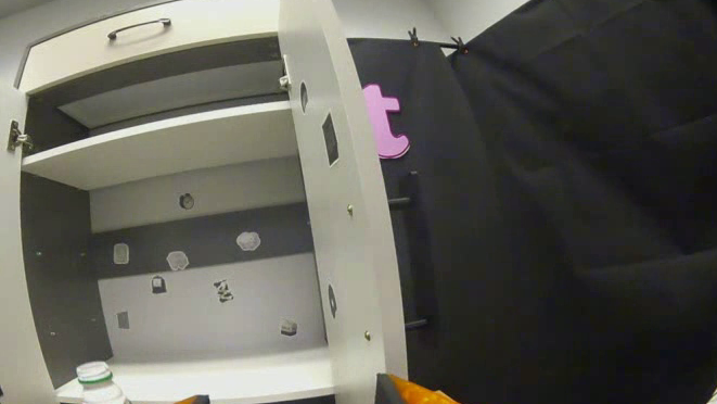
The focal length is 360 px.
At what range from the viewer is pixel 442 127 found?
1147 mm

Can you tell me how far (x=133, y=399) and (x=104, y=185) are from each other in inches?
20.84

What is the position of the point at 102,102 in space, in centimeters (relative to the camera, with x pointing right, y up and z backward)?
(-49.6, 25.4, -53.9)

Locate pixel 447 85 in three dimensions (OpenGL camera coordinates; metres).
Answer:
(0.345, 0.488, -1.198)

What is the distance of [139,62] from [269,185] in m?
0.439

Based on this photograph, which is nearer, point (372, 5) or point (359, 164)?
point (359, 164)

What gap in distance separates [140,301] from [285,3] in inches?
29.99

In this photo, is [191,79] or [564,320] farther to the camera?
[564,320]

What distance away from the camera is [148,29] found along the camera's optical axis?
455 millimetres

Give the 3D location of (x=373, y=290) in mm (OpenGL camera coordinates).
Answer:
(11, -61, -209)

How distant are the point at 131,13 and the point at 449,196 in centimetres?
100.9

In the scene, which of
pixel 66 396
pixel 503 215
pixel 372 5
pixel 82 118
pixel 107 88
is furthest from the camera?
pixel 372 5

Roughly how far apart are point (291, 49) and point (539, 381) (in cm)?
122.7

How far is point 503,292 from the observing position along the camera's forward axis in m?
1.062

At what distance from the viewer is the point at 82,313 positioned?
52.2 cm

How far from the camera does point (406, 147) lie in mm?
1095

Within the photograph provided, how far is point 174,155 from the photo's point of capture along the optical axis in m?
0.559

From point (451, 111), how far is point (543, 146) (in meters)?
0.353

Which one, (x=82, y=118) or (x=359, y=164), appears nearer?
(x=359, y=164)

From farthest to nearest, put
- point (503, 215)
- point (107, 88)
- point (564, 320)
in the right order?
point (503, 215) > point (564, 320) > point (107, 88)

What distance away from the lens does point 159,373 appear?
0.511 metres

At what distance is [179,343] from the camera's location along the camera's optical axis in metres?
0.673

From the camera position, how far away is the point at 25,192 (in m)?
0.379
